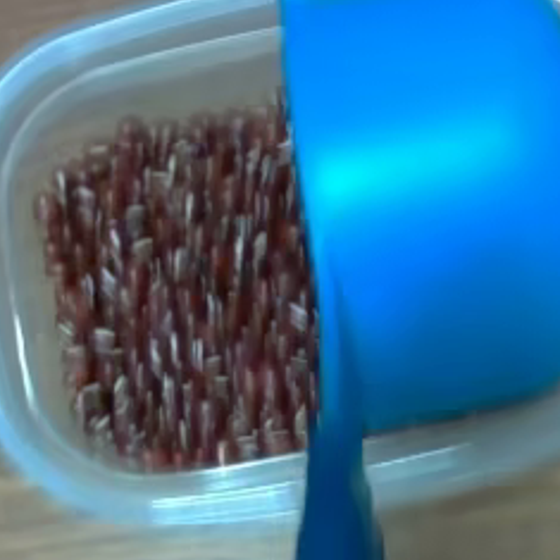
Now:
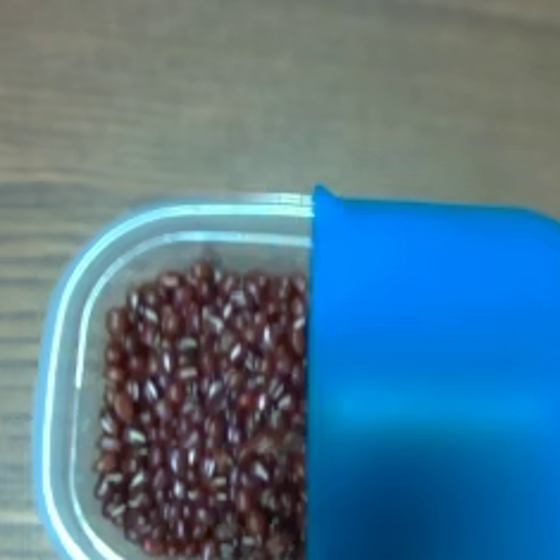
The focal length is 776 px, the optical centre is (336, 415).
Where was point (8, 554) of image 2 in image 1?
[24, 526]
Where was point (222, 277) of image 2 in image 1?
[158, 130]
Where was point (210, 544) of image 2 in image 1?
[224, 443]
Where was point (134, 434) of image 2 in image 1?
[101, 333]
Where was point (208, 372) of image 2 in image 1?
[167, 239]
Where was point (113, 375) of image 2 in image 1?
[58, 271]
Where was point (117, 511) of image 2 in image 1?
[102, 423]
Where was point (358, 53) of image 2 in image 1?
out of view
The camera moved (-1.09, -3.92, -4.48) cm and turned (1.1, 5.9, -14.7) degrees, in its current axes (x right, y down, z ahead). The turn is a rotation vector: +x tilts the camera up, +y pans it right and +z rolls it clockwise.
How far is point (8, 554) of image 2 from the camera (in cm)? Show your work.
In image 1: (24, 526)
Lens distortion: small
With the camera's turn undone = (24, 526) rotated by (-1.1, -5.9, 14.7) degrees = (-94, 449)
Disparity in y = 449 − 554 = -105 px
Pixels from centre = 449 − 415 = 34 px
Depth = (focal length × move down − pixels from centre × move ahead) / disparity = (776 × (-3.92) − 34 × (-4.48)) / (-105) = (-3041.92 − (-152.32)) / (-105) = -2889.6 / (-105) = 27.5 cm
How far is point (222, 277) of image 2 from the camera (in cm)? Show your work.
In image 1: (158, 130)
Lens distortion: small
With the camera's turn undone = (158, 130) rotated by (-1.1, -5.9, 14.7) degrees = (153, 93)
Disparity in y = 93 − 277 = -184 px
Pixels from centre = 93 − 415 = -322 px
Depth = (focal length × move down − pixels from centre × move ahead) / disparity = (776 × (-3.92) − (-322) × (-4.48)) / (-184) = (-3041.92 − 1442.56) / (-184) = -4484.48 / (-184) = 24.4 cm
